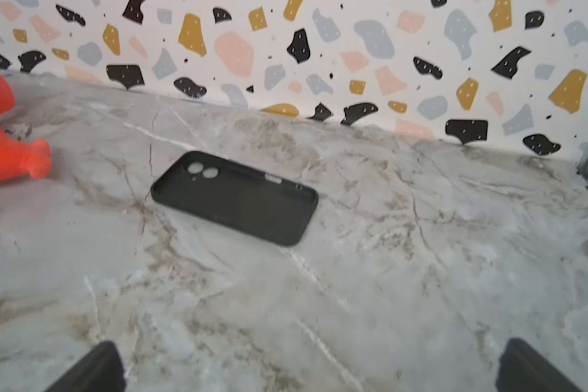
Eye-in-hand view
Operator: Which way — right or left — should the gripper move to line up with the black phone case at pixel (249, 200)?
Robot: Left
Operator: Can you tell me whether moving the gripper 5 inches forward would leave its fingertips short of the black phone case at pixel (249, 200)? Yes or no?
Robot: Yes
